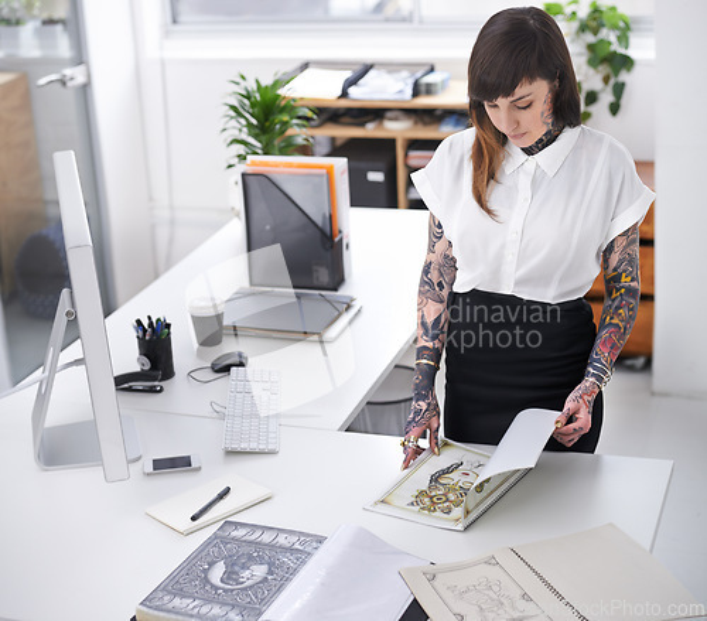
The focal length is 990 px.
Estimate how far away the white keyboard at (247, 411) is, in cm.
210.7
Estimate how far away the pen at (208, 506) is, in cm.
179.5
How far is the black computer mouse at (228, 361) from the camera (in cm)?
235.7
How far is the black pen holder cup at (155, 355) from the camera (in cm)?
230.5
